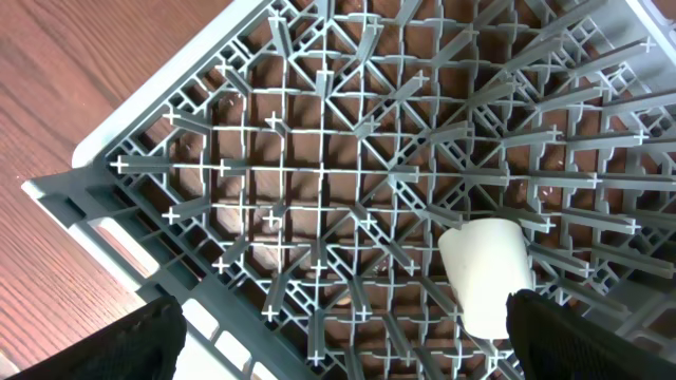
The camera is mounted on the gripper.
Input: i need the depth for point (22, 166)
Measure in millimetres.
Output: 270 millimetres.
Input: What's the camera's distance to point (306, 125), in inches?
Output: 11.3 inches.
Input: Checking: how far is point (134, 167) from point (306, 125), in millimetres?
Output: 130 millimetres.
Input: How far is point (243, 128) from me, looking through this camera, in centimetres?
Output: 27.3 centimetres.
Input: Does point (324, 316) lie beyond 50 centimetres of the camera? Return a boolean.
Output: False
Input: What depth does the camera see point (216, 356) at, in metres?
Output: 0.210 metres.
